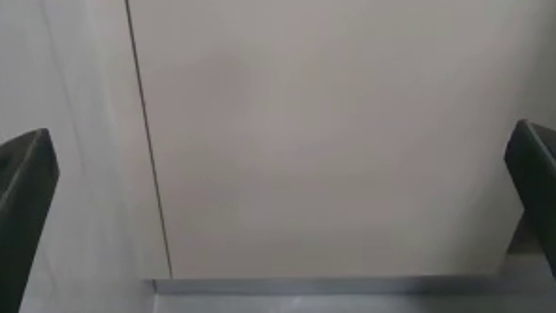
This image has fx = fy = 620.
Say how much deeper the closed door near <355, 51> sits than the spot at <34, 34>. roughly 0.201 m
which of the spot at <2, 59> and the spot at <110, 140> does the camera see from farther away the spot at <110, 140>
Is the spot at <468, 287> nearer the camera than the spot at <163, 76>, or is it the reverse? the spot at <163, 76>
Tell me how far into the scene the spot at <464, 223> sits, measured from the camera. roughly 0.696 m
